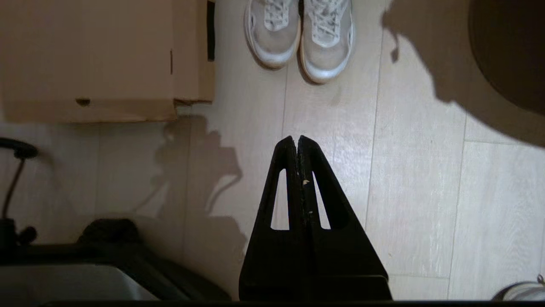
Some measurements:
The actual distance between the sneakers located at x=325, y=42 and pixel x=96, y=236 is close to 24 inches.
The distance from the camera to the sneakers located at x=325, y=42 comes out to 22 inches.
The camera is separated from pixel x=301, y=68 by 25 inches.
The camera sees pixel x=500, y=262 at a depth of 25 inches.
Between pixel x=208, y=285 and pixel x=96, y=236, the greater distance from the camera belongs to pixel x=208, y=285.
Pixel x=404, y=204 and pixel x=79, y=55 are 29 inches apart.
